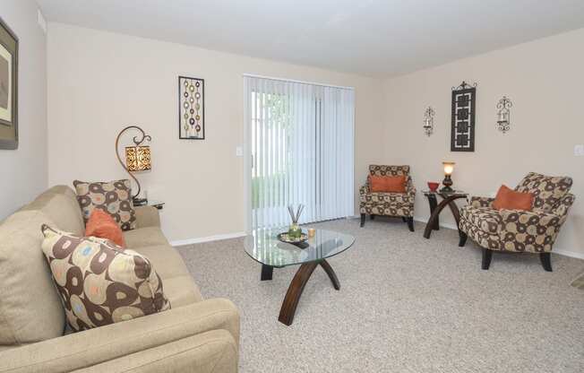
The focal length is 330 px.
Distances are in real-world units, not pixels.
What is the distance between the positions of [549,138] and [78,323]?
184 inches

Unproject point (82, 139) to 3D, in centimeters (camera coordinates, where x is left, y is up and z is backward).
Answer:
(224, 50, -353)

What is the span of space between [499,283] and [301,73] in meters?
3.67

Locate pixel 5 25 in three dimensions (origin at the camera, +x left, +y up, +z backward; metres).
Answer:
(1.73, 0.97, -1.99)

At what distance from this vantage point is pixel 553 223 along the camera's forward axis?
3.05m

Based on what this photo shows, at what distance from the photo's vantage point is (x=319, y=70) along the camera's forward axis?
5109mm

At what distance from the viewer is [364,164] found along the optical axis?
5.79m

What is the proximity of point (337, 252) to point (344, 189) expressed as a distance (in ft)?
10.6

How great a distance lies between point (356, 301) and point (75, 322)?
1.91 m

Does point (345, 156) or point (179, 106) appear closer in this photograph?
point (179, 106)

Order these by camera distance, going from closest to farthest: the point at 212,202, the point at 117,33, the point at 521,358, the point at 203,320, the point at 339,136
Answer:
1. the point at 203,320
2. the point at 521,358
3. the point at 117,33
4. the point at 212,202
5. the point at 339,136

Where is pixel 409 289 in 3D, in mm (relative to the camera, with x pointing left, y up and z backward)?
(-986, -858, -2758)

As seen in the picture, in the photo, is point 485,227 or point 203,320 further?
point 485,227

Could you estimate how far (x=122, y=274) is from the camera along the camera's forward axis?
40.8 inches

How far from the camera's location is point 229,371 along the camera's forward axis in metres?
1.06

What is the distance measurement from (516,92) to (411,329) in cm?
349

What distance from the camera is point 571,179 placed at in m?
3.31

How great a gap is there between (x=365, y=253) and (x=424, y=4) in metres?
2.51

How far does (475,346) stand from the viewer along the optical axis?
1.94m

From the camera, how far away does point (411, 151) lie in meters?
5.50

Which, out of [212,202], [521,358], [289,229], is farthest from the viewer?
[212,202]

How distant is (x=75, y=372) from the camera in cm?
89

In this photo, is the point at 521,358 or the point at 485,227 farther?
the point at 485,227
